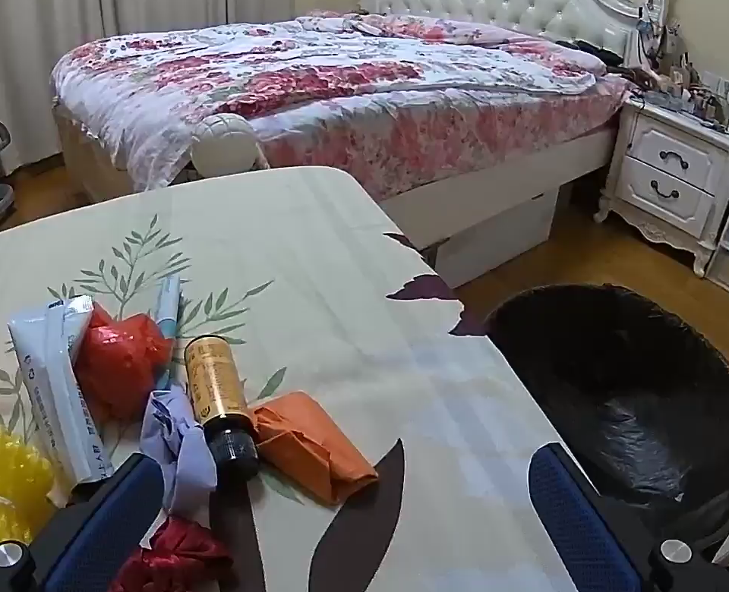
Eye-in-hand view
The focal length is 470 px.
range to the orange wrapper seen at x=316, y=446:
168 mm
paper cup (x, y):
paper cup not found
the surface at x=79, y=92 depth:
1083 mm
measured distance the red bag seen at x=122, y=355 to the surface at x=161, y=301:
66 mm
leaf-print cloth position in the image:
x=377, y=347
